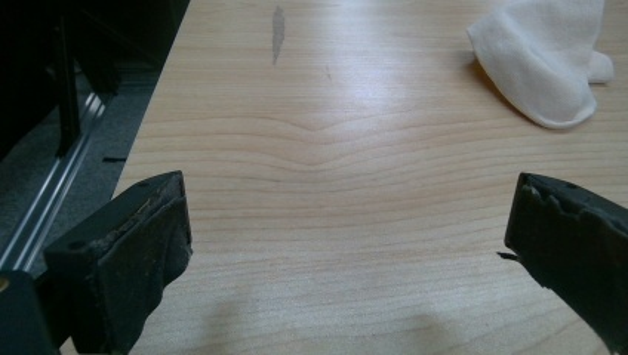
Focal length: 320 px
### does the point at 302,76 sit further than 140 millimetres away from the lens
Yes

### At what distance from the camera does the point at 304,18 appear? Give it in millimetres.
256

### what is distance between the point at 199,49 and the point at 434,266
Give it in millimetres.
199

### Compute the norm of the vector from the point at 302,76 to the point at 248,289. Give it in millimetres.
137

### I'd like the distance from the camera to the point at 554,194. Give it in millimetres.
75

### What distance separates the point at 434,266 from the camera? Give it in millimetres.
124

